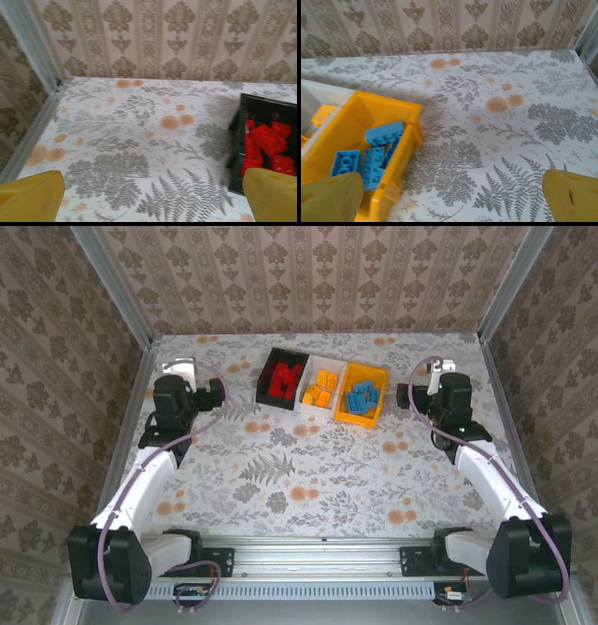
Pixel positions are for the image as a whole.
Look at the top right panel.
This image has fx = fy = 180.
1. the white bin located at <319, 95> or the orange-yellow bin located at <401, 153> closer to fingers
The orange-yellow bin.
